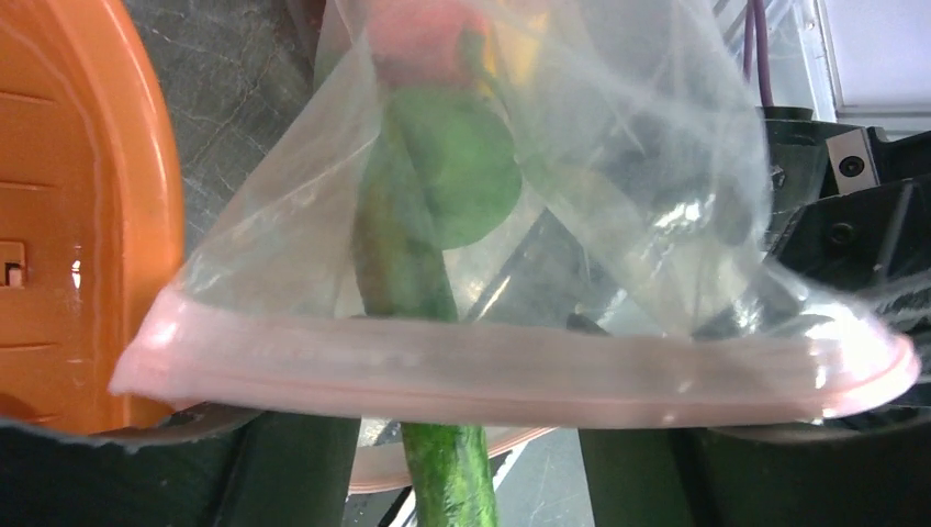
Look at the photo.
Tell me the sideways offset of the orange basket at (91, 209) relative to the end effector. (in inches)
5.9 inches to the left.
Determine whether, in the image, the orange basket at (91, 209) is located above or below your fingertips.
Above.
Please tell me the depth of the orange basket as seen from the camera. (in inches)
7.3 inches.
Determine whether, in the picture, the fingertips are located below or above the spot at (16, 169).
Below.
